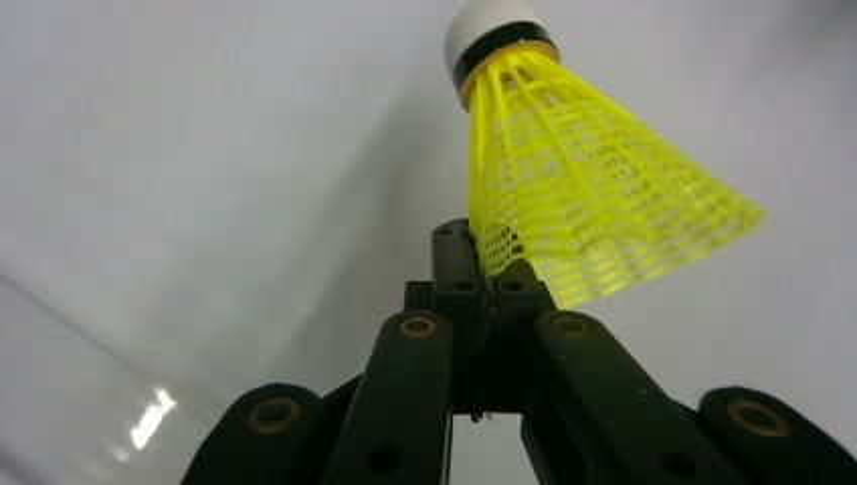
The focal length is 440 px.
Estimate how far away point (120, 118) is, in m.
0.195
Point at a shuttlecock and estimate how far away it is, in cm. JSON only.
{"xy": [593, 203], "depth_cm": 9.2}
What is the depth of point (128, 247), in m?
0.188
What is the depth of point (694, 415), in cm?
6.0
